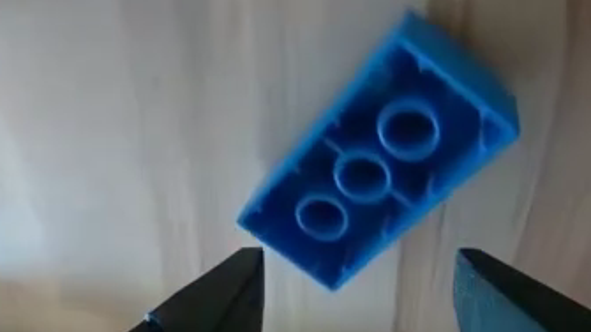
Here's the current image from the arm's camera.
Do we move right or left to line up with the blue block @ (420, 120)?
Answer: Right
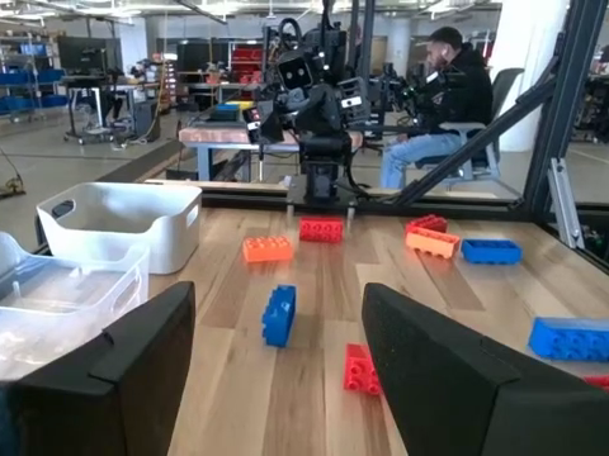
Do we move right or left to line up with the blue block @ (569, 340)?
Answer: Right
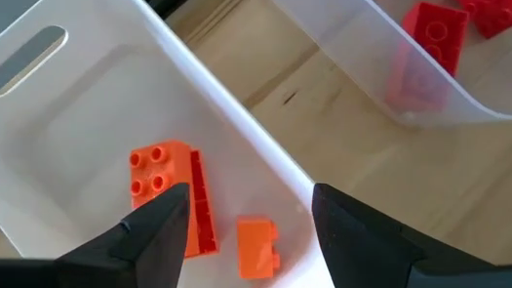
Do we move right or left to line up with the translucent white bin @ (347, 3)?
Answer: Right
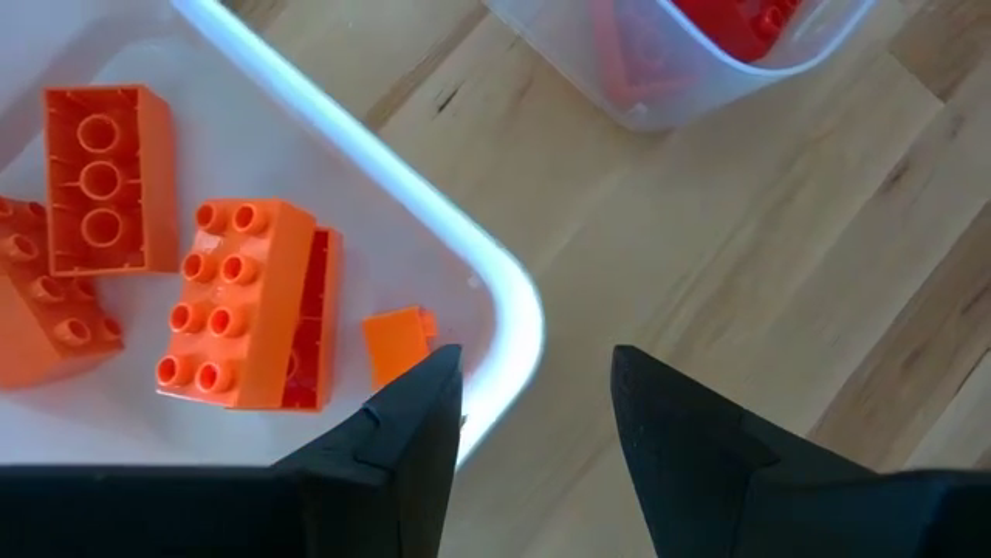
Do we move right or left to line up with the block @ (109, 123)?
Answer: Left
